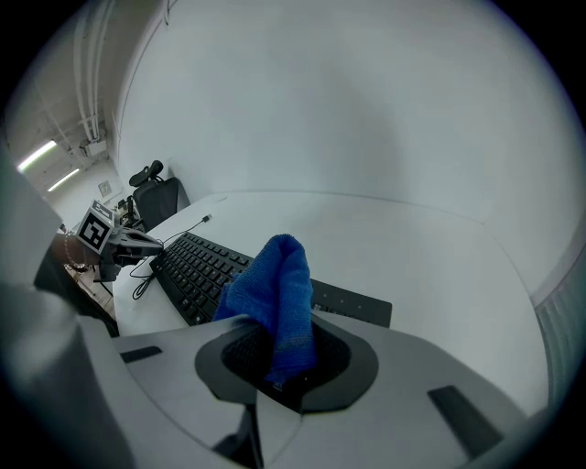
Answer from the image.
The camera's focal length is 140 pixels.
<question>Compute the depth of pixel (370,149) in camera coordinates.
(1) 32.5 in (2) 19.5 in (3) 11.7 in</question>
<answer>(3)</answer>
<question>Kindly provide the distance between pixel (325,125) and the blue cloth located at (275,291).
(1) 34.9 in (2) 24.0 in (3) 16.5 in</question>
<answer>(3)</answer>
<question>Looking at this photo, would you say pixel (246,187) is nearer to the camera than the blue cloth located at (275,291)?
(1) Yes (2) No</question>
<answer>(2)</answer>
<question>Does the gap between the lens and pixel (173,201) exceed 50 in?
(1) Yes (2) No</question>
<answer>(2)</answer>
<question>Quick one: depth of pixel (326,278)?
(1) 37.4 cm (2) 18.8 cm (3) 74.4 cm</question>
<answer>(2)</answer>
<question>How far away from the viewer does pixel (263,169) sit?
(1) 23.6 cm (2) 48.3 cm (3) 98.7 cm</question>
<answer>(2)</answer>
